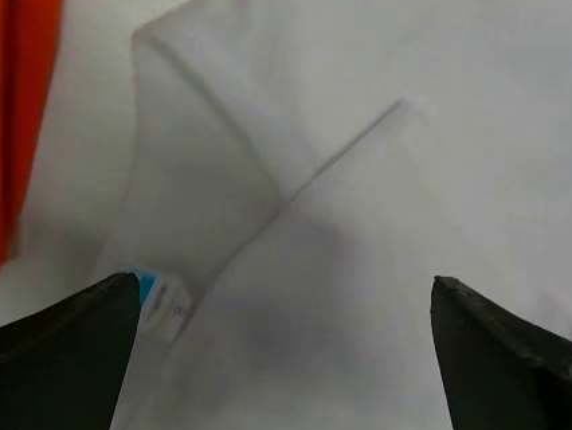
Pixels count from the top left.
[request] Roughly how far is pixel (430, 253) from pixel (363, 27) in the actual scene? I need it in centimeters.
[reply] 9.3 centimeters
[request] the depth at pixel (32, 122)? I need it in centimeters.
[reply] 18.4 centimeters
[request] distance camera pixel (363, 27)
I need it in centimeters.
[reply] 19.7 centimeters
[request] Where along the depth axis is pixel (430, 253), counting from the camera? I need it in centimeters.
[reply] 21.5 centimeters
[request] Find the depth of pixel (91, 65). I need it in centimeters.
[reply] 18.8 centimeters
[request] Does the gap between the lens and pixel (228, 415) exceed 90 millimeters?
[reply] yep
